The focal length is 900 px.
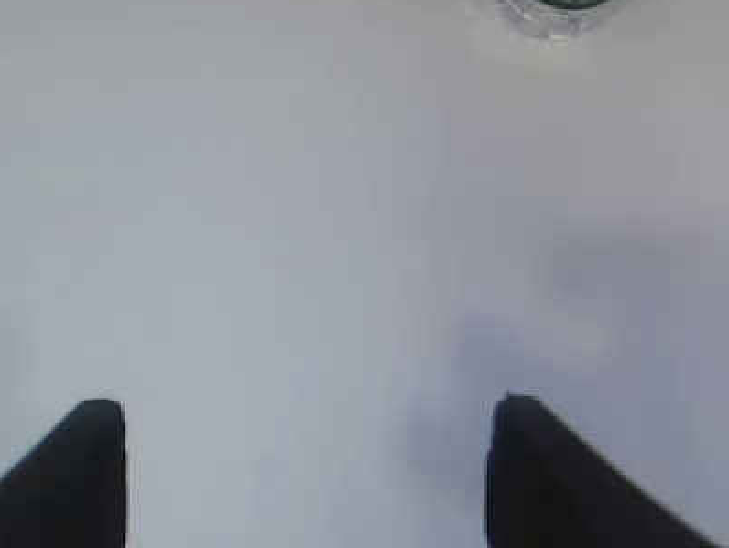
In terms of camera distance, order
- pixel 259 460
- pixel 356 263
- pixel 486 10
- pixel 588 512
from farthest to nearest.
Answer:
pixel 486 10 > pixel 356 263 > pixel 259 460 > pixel 588 512

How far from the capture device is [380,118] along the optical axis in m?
0.415

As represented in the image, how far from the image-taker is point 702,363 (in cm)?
39.0

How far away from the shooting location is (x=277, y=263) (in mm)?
388

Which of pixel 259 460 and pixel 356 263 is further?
pixel 356 263

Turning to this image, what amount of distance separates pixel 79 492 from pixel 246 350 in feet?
0.916

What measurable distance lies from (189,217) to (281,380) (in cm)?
8.3

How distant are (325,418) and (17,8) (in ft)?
0.798

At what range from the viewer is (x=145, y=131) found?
15.82 inches

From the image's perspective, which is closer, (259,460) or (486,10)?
(259,460)

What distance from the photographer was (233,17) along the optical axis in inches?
16.75

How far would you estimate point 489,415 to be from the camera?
0.374m

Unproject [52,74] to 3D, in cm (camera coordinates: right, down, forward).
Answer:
(-14.5, -9.3, 40.6)

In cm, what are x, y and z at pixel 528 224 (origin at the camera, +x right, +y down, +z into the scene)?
(7.2, -2.2, 40.4)

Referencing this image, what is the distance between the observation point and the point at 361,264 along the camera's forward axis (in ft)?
1.282

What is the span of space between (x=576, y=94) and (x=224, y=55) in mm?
166

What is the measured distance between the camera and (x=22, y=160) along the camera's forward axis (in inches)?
15.39

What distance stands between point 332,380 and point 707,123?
21.2 centimetres

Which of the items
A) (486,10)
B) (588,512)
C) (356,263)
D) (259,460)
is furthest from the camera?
(486,10)

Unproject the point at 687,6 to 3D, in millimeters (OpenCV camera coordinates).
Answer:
(156, -130, 449)

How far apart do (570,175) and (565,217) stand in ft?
0.069

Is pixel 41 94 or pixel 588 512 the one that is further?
pixel 41 94

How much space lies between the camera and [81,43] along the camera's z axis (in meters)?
0.413
